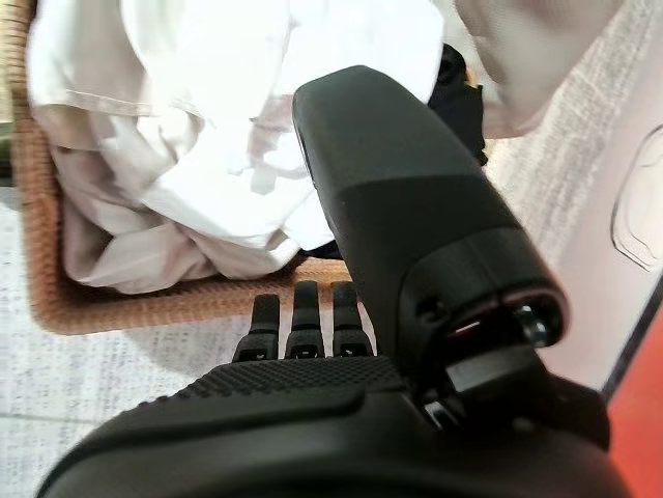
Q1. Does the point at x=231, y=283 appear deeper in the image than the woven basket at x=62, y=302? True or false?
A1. true

